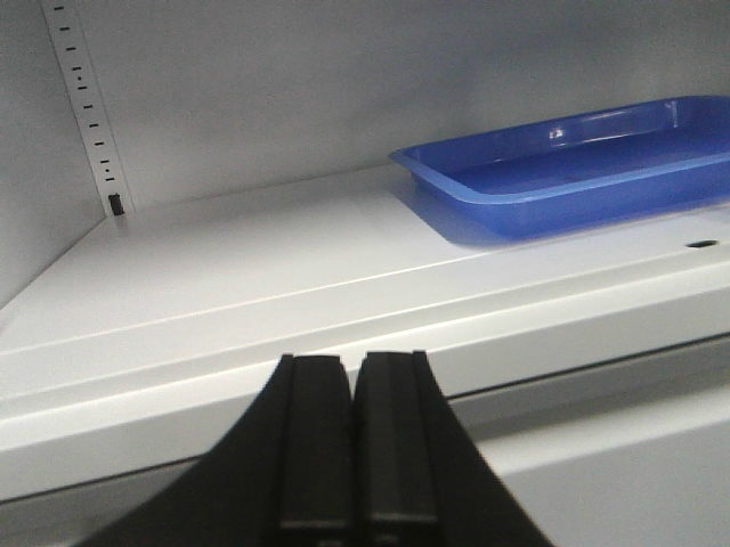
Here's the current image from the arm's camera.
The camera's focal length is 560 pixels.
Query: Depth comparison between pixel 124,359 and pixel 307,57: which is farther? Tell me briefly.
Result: pixel 307,57
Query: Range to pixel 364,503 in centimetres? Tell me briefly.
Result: Its depth is about 7.3 cm.
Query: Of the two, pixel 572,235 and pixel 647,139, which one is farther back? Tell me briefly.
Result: My answer is pixel 647,139.
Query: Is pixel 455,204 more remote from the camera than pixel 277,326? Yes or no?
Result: yes
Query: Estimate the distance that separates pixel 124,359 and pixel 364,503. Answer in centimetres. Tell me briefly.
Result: ~24.2 cm
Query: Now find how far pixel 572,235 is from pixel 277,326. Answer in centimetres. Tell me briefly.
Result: Close to 18.5 cm.
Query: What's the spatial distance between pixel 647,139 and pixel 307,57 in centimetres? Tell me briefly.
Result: It comes to 36.8 cm.
